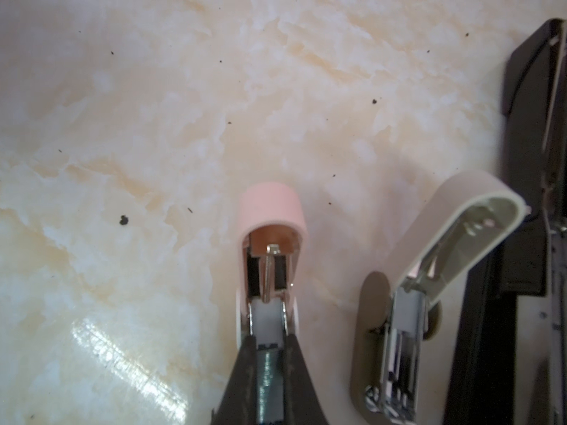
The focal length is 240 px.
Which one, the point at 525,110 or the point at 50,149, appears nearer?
the point at 50,149

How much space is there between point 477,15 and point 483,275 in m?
0.20

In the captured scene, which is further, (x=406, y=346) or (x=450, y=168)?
(x=450, y=168)

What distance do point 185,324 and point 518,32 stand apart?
1.045ft

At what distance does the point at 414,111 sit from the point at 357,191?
7.4 cm

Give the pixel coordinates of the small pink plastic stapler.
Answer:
[271,210]

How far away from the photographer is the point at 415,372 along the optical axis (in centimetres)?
11.1

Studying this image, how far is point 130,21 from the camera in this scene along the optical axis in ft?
0.52

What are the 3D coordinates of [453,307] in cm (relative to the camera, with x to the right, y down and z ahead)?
(9.5, 5.0, 14.1)

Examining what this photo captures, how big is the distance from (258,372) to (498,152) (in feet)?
0.66

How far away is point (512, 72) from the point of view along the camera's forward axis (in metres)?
0.19

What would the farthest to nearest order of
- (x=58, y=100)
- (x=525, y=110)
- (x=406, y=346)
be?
(x=525, y=110) > (x=58, y=100) > (x=406, y=346)

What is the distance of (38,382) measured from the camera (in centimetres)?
10.3

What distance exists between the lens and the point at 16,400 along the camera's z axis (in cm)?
10.0

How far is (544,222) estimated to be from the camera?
0.13 m

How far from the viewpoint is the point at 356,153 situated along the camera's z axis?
0.16m

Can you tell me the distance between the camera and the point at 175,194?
134mm

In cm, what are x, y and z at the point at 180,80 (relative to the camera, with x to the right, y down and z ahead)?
(-6.9, -8.1, 15.3)
